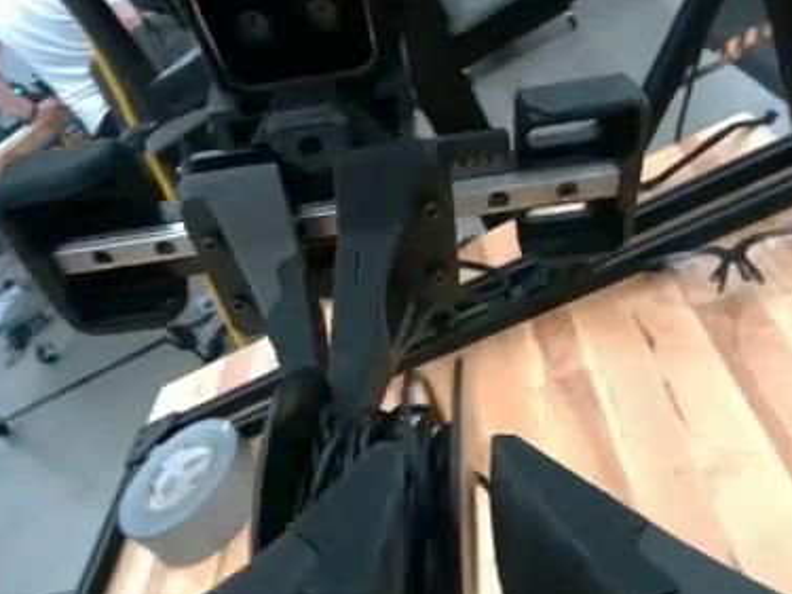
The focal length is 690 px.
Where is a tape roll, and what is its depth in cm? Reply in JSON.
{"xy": [191, 489], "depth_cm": 64.1}
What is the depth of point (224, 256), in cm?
18.8
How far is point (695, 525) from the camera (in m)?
0.420
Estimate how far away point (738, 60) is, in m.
2.352
